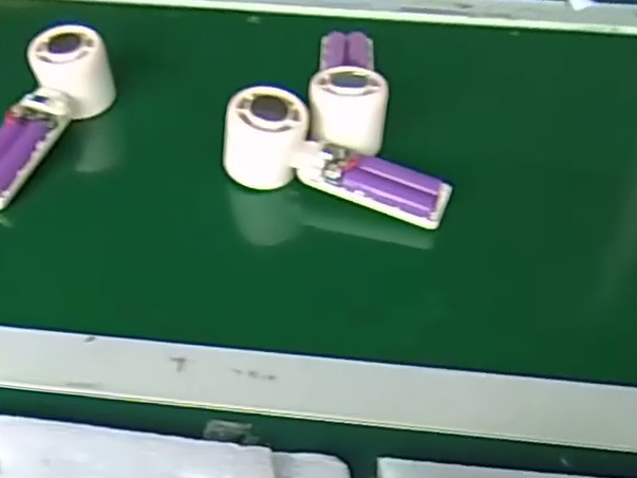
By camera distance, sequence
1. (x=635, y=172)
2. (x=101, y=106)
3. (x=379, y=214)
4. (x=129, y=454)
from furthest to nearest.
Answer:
(x=635, y=172), (x=101, y=106), (x=379, y=214), (x=129, y=454)

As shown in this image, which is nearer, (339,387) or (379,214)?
(339,387)

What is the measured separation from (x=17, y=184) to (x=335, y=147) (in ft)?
0.759

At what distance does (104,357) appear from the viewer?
1.361 ft

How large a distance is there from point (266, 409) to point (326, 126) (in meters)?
0.220

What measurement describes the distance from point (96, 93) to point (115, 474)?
0.325 m

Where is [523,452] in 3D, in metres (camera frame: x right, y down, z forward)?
(0.109, 0.113, 0.380)

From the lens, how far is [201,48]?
26.39 inches

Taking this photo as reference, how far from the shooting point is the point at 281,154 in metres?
0.500

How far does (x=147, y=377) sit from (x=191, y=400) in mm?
31

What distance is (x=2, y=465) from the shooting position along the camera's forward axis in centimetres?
35.6

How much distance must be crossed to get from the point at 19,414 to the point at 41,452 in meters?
0.028

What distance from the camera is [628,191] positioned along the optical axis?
799mm

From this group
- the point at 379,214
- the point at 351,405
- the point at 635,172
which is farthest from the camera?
the point at 635,172

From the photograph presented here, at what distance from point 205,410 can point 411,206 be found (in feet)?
0.655

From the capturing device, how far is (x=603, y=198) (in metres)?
0.808

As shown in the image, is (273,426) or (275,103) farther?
(275,103)

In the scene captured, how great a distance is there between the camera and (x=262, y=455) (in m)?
0.367

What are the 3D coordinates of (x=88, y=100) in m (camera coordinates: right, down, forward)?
(-0.185, -0.111, 0.562)

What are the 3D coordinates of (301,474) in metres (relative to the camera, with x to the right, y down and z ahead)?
(-0.009, 0.120, 0.360)

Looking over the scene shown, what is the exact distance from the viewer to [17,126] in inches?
20.56

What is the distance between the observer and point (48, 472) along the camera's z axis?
35.5cm

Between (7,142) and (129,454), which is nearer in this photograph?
(129,454)
